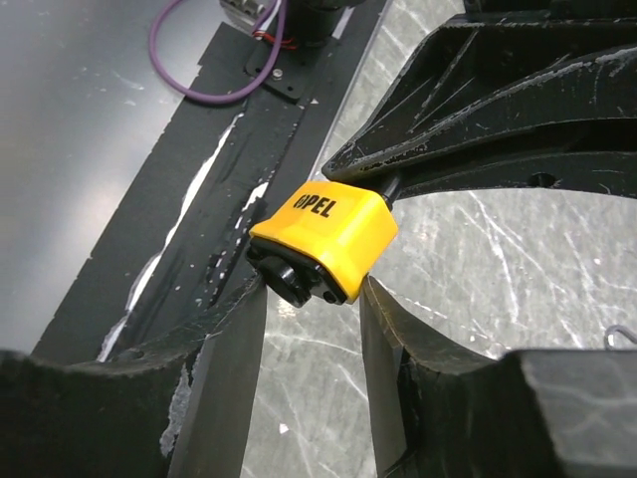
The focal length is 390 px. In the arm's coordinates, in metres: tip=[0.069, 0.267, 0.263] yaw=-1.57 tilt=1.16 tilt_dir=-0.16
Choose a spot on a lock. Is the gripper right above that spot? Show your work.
Lock: pixel (321, 243)
Where the gripper would land: (311, 285)
Gap right in the image ≈ -0.005 m, after correcting for the viewing angle (in raw pixels, the point is right of the landing spot)
Gap up in the image ≈ 0.009 m
Image right, in the arm's axes = (cos(yaw), sin(yaw)) = (cos(-1.57), sin(-1.57)) = (0.001, -1.000)
Image up, in the arm's axes = (-sin(yaw), cos(yaw)) = (1.000, 0.001)
Move = gap right × image right + gap up × image up = -0.005 × (0.001, -1.000) + 0.009 × (1.000, 0.001) = (0.009, 0.005) m
Target = tip + move = (0.069, 0.267) + (0.009, 0.005) = (0.078, 0.272) m
Distance to move = √(0.009² + 0.005²) = 0.010 m
Lined up (within 0.02 m)? 0.010 < 0.02, so yes
